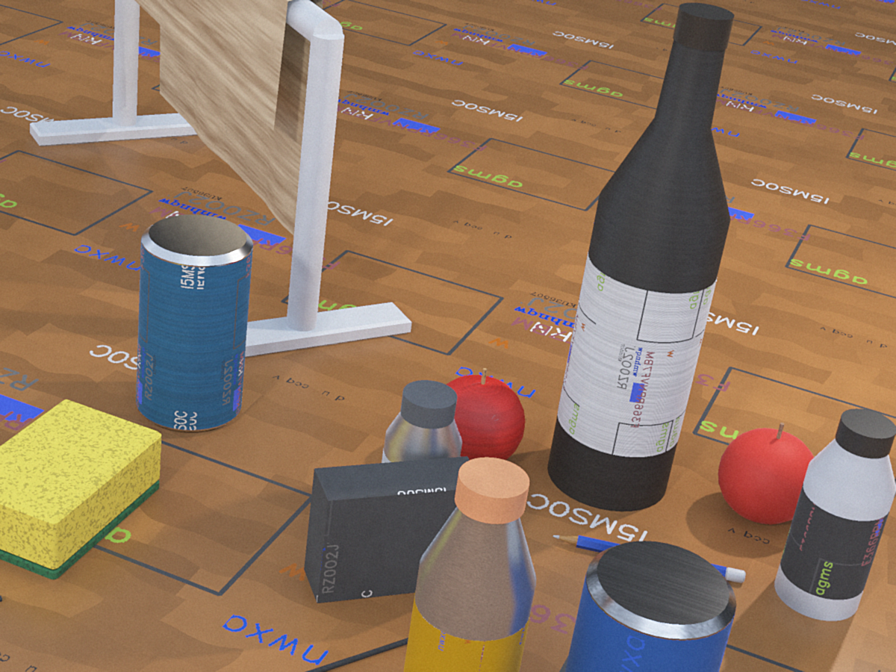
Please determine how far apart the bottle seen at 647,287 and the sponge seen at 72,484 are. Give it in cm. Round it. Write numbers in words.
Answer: Thirty-three centimetres
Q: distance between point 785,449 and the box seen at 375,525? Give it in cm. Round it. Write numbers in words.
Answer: Twenty-seven centimetres
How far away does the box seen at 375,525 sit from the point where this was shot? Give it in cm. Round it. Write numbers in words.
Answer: Seventy-eight centimetres
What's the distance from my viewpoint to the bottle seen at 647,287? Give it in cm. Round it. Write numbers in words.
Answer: Eighty-three centimetres
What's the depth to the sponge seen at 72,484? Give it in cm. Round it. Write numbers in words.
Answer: Seventy-nine centimetres
